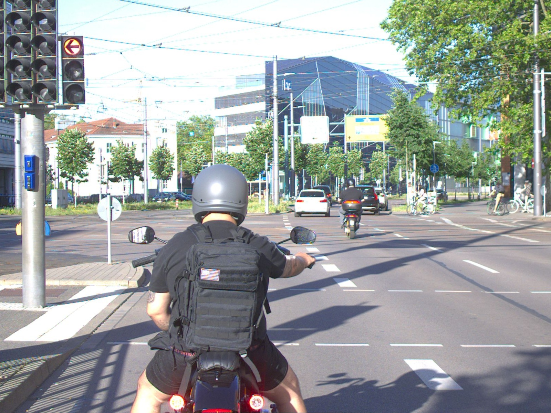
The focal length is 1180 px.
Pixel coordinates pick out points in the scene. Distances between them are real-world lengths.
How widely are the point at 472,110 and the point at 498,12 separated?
838cm

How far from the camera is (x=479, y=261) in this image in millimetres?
23711

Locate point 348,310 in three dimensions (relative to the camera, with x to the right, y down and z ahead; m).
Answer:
(0.90, 1.27, 14.52)

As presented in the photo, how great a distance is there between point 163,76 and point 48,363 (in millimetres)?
38807

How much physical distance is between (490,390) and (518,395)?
0.21 metres

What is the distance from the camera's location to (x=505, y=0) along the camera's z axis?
64063 mm

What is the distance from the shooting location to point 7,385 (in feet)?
27.1

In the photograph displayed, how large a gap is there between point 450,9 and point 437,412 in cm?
5768

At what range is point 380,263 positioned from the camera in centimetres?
2253

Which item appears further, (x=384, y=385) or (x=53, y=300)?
(x=53, y=300)

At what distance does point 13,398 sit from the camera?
7970mm

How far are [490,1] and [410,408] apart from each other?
5544 cm

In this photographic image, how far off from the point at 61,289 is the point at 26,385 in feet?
27.5

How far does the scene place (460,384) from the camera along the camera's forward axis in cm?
911

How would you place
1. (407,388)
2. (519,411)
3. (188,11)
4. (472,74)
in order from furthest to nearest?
(472,74) → (188,11) → (407,388) → (519,411)

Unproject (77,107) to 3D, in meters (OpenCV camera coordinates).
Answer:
(-2.35, -1.17, 13.99)

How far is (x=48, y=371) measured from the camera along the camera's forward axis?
898 centimetres

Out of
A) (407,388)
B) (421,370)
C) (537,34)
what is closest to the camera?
(407,388)

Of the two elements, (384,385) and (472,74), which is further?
(472,74)

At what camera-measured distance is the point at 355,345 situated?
11.4 meters

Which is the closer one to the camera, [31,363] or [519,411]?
[519,411]

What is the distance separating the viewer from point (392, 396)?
8657mm

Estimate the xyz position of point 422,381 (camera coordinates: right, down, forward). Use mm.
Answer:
(1153, 1366, 9312)
